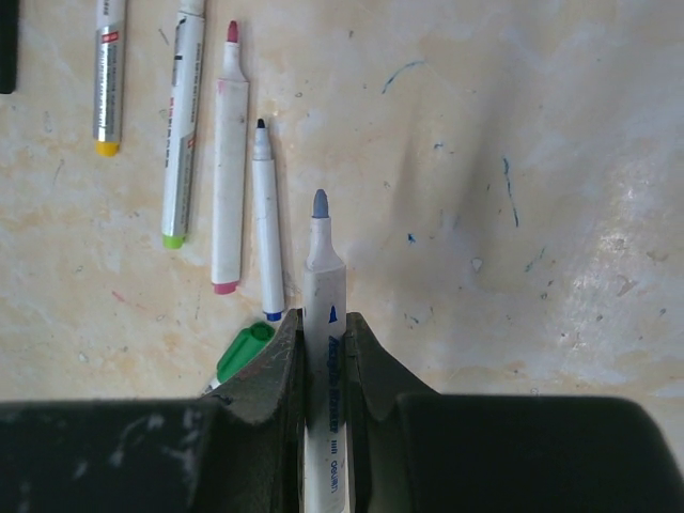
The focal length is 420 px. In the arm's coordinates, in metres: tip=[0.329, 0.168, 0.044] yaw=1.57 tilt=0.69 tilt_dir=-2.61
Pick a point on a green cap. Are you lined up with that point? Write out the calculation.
Green cap: pixel (252, 339)
Going straight down, the gripper lands at: (359, 288)
Gap right in the picture ≈ -0.049 m
Gap up in the picture ≈ -0.029 m
Picture right, in the arm's axes = (cos(yaw), sin(yaw)) = (cos(1.57), sin(1.57)) = (0.001, 1.000)
Picture up, in the arm's axes = (-sin(yaw), cos(yaw)) = (-1.000, 0.001)
Move = gap right * picture right + gap up * picture up = -0.049 * (0.001, 1.000) + (-0.029) * (-1.000, 0.001) = (0.029, -0.049) m
Target = tip + move = (0.329, 0.168) + (0.029, -0.049) = (0.358, 0.119) m
Distance to move = sqrt(0.029^2 + (-0.049)^2) = 0.057 m
Lined up (within 0.02 m)? 0.057 >= 0.02, so no
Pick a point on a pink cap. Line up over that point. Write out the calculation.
Pink cap: pixel (221, 289)
Going straight down, the gripper lands at: (359, 288)
Gap right in the picture ≈ -0.064 m
Gap up in the picture ≈ -0.006 m
Picture right, in the arm's axes = (cos(yaw), sin(yaw)) = (cos(1.57), sin(1.57)) = (0.001, 1.000)
Picture up, in the arm's axes = (-sin(yaw), cos(yaw)) = (-1.000, 0.001)
Move = gap right * picture right + gap up * picture up = -0.064 * (0.001, 1.000) + (-0.006) * (-1.000, 0.001) = (0.006, -0.064) m
Target = tip + move = (0.329, 0.168) + (0.006, -0.064) = (0.335, 0.104) m
Distance to move = sqrt(0.006^2 + (-0.064)^2) = 0.064 m
Lined up before the move (within 0.02 m)? 0.064 >= 0.02, so no
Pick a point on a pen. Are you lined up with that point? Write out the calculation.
Pen: pixel (190, 15)
Going straight down, the gripper lands at: (359, 288)
Gap right in the picture ≈ -0.066 m
Gap up in the picture ≈ 0.105 m
Picture right, in the arm's axes = (cos(yaw), sin(yaw)) = (cos(1.57), sin(1.57)) = (0.001, 1.000)
Picture up, in the arm's axes = (-sin(yaw), cos(yaw)) = (-1.000, 0.001)
Move = gap right * picture right + gap up * picture up = -0.066 * (0.001, 1.000) + 0.105 * (-1.000, 0.001) = (-0.105, -0.066) m
Target = tip + move = (0.329, 0.168) + (-0.105, -0.066) = (0.224, 0.102) m
Distance to move = sqrt((-0.105)^2 + (-0.066)^2) = 0.124 m
Lined up (within 0.02 m)? 0.124 >= 0.02, so no
